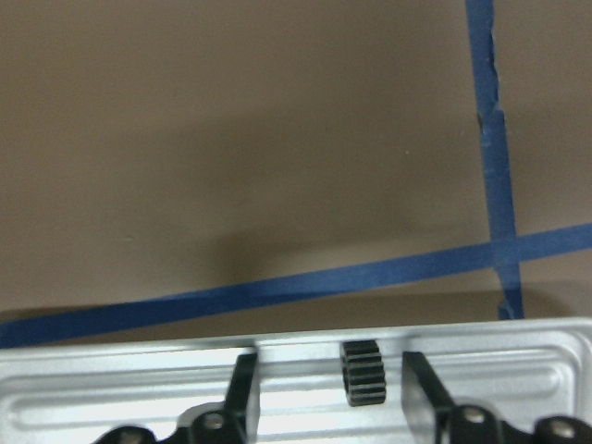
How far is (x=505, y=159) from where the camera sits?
158 mm

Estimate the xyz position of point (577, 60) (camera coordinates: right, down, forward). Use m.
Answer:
(0.102, -0.059, 0.156)

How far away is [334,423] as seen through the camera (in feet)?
0.534

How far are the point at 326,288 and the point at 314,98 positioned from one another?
0.226ft

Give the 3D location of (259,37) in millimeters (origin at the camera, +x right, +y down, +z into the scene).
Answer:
(-13, -65, 151)

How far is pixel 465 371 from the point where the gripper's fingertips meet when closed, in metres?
0.052

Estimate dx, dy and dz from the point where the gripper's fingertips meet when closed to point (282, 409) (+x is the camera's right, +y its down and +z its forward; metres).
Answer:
(-0.018, 0.013, 0.001)

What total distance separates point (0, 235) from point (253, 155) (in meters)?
0.095

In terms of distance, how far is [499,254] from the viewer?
16.2 centimetres

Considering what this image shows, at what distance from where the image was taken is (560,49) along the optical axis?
6.13 inches

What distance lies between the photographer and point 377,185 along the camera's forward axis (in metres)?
0.157

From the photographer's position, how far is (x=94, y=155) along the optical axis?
0.498 ft

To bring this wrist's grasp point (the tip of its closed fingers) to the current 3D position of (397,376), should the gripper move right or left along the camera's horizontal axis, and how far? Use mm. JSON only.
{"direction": "right", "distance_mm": 26}

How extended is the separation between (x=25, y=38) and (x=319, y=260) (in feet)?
0.421

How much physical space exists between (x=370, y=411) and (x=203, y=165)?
111 mm

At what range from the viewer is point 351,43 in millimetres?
152

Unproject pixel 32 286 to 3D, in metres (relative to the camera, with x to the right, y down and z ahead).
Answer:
(-0.096, 0.023, 0.155)

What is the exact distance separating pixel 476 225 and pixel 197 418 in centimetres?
11.6

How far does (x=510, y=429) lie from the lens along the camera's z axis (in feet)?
0.380

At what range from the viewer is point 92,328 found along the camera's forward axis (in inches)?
6.19

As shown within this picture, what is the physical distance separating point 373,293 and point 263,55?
0.095m
